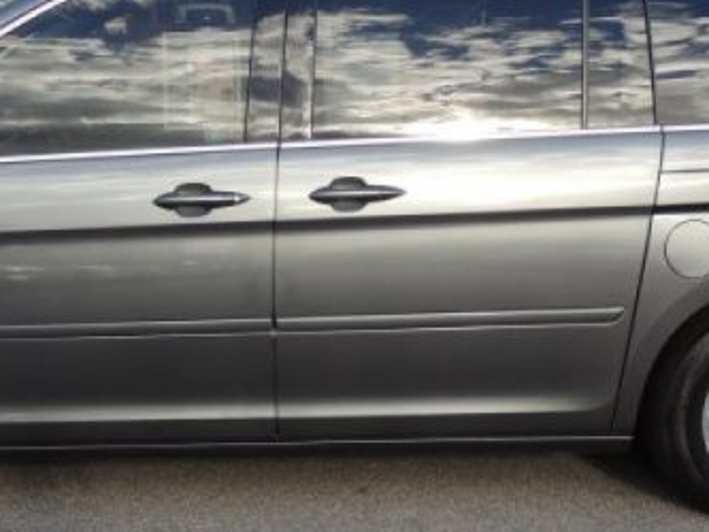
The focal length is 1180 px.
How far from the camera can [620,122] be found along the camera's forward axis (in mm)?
3719

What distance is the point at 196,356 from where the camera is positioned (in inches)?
144

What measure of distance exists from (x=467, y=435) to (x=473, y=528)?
0.99 feet

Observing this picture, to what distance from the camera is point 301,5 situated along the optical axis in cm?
371

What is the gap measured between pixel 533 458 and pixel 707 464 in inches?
29.6

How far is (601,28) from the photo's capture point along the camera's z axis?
12.3 feet

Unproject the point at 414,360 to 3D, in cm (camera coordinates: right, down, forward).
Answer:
(19, 30, 372)

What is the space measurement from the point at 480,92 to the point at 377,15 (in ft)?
1.32

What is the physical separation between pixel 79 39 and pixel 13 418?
1.22 meters

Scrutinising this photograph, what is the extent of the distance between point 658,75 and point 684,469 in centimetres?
127

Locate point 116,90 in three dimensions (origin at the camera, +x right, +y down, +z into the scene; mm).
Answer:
(-747, -549, 3664)

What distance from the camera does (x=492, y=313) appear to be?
12.1ft

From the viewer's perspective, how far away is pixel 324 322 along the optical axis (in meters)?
3.66

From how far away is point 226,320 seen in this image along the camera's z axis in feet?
11.9

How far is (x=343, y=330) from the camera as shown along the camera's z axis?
367 cm

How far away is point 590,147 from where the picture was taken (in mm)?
3674

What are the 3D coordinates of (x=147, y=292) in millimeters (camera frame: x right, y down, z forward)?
(-638, 82, 3606)

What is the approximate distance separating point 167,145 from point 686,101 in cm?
164
